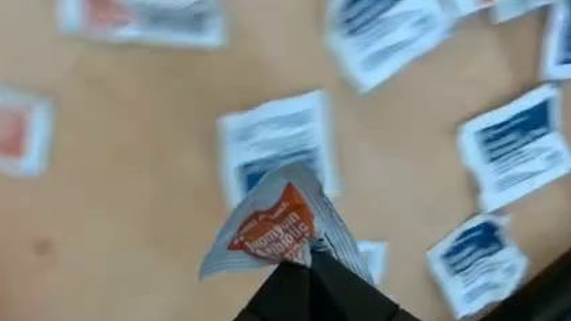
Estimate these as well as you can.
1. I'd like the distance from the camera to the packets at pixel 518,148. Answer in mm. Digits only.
208
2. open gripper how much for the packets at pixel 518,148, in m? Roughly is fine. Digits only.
0.05
